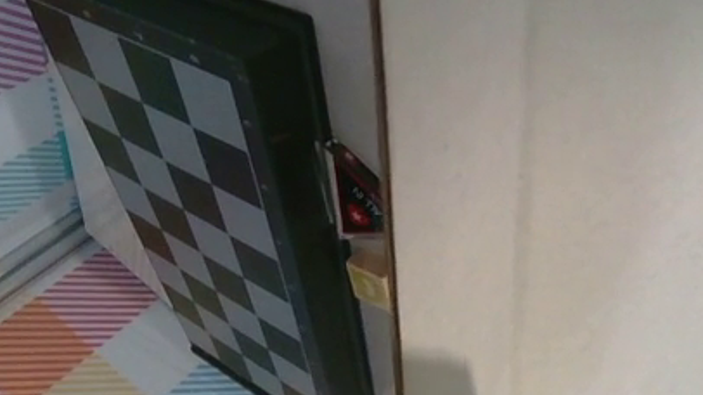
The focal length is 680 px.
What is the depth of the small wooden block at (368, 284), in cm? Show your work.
Real span ≈ 3.3 cm
Edge pixels: (365, 250), (371, 303)
Apparent span = √((371 − 365)² + (303 − 250)²) = 53 px
Distance = focal length × real span ÷ apparent span = 680 × 3.3 ÷ 53 = 42.3 cm
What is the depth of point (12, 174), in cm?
60.8
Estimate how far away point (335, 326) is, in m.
0.446
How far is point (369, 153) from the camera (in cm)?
34.6
